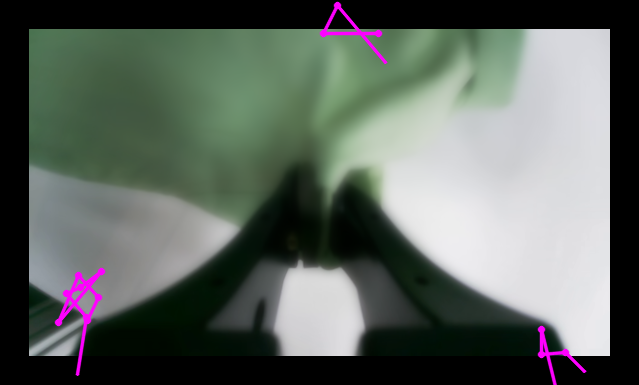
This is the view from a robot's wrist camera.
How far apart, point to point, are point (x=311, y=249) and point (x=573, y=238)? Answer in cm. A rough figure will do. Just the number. 24
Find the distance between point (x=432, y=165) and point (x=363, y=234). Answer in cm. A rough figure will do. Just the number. 15
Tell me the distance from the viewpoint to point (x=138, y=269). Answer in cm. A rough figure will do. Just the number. 22
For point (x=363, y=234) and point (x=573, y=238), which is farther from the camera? point (x=573, y=238)
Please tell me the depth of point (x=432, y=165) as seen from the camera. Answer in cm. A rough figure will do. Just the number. 20
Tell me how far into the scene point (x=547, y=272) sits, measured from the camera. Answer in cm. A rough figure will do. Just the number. 21
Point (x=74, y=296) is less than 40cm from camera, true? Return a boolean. true
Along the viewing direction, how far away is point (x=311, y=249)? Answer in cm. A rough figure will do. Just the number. 10
